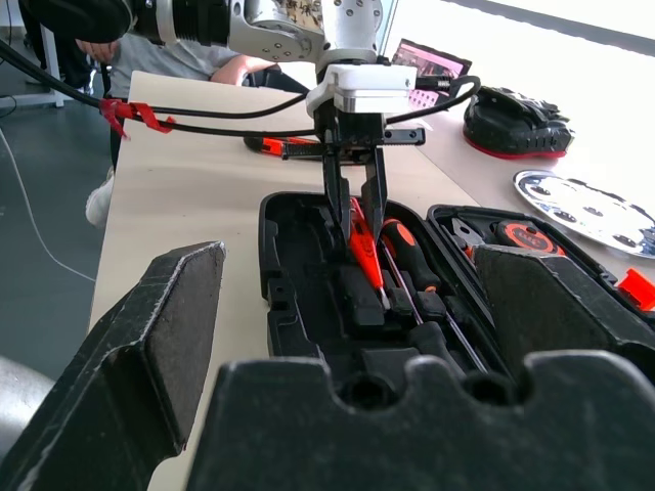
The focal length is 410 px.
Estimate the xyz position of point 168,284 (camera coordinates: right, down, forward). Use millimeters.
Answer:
(-26, 7, 68)

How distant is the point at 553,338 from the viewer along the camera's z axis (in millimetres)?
69

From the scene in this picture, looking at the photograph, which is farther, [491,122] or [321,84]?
[491,122]

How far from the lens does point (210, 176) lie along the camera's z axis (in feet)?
1.28

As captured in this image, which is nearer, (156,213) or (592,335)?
(592,335)

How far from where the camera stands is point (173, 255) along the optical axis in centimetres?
7.9

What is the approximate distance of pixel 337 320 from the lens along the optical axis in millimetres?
260

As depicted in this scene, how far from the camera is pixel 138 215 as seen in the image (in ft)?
1.05

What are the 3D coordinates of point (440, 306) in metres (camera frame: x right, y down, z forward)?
(0.079, 0.042, 0.268)

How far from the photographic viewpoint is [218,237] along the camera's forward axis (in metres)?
0.31

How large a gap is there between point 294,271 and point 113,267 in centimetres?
12.1

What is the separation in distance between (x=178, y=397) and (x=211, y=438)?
1.04 inches

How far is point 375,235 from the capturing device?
1.023 feet

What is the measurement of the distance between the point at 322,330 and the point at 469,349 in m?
0.09

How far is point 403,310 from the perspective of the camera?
0.26 meters

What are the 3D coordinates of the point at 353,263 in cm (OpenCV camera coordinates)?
(2.4, 1.5, 30.2)

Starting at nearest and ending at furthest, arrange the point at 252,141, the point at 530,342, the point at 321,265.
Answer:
the point at 530,342
the point at 321,265
the point at 252,141

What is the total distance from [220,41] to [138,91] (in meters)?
0.28

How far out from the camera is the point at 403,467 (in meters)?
0.04

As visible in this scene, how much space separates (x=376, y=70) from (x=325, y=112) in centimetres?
6.0

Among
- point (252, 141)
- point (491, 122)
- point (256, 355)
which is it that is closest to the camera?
point (256, 355)

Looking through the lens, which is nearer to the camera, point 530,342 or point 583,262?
point 530,342
